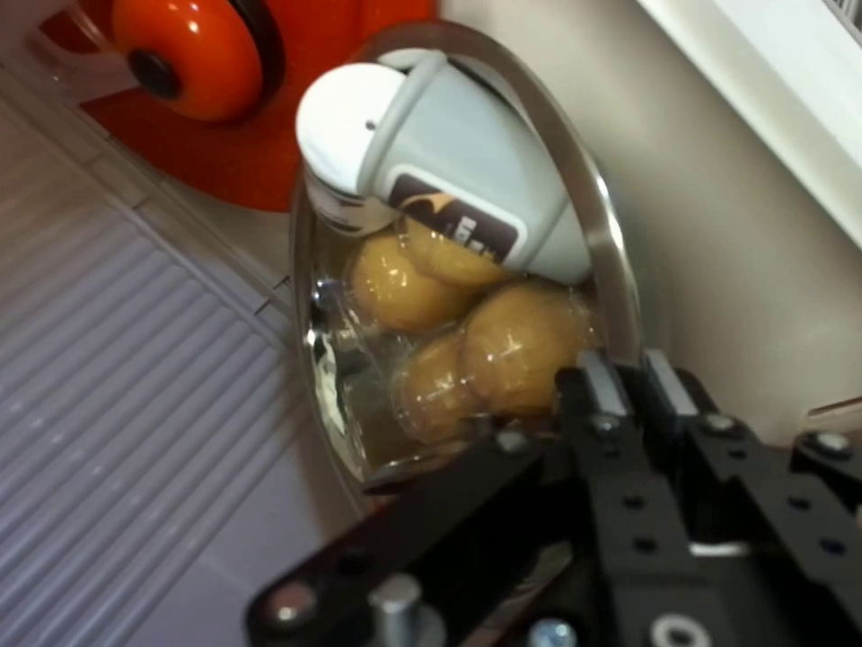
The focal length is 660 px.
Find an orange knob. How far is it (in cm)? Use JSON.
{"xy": [190, 57], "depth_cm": 28.3}
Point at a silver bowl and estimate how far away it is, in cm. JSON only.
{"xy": [604, 225], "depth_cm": 15.8}
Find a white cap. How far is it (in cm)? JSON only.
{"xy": [341, 128], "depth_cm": 18.5}
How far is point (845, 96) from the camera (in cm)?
19.3
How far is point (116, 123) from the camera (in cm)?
39.0
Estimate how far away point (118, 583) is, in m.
0.35
